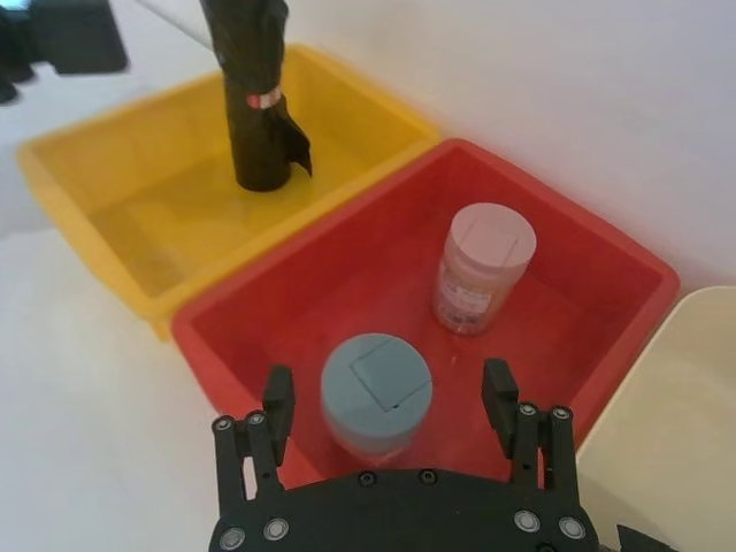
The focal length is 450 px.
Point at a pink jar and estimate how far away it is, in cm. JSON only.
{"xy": [483, 270], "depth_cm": 25.0}
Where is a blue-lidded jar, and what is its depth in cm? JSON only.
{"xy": [376, 392], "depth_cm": 19.4}
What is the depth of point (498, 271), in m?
0.249
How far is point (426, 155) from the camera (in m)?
0.319
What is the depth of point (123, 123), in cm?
32.7
